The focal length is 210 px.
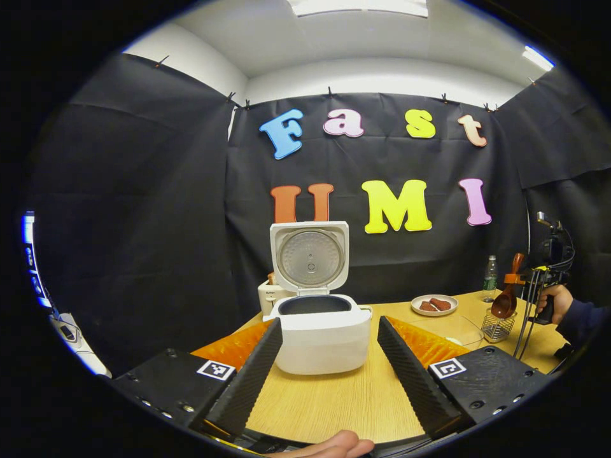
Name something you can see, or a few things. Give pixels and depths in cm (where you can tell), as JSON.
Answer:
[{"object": "wooden spoon", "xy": [506, 302]}, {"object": "wire chopstick holder", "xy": [496, 326]}, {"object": "white appliance", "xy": [270, 294], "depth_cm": 64.8}, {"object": "water bottle", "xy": [489, 277]}, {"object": "wooden table", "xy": [343, 401]}, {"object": "white rice cooker", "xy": [322, 337], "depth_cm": 31.6}]

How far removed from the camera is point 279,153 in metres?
1.02

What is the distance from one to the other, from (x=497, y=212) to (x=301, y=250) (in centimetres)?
100.8

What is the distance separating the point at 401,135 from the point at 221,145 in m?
0.97

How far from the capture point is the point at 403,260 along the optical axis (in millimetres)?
855

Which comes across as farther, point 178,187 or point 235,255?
point 235,255

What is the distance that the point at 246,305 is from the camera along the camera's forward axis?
0.97 m

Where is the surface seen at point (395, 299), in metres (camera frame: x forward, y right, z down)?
(0.843, 0.419, 0.386)

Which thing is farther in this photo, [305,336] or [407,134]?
[407,134]

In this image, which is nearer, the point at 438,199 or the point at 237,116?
the point at 438,199

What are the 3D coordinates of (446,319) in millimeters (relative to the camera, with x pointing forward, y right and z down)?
(494, 459, 350)

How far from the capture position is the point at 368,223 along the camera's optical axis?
2.998 feet

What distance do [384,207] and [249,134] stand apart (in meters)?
0.89

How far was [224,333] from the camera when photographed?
32.67 inches

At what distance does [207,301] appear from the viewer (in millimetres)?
806

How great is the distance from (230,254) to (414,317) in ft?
2.91

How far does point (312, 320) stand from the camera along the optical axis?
343mm

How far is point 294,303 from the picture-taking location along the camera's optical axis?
1.791ft
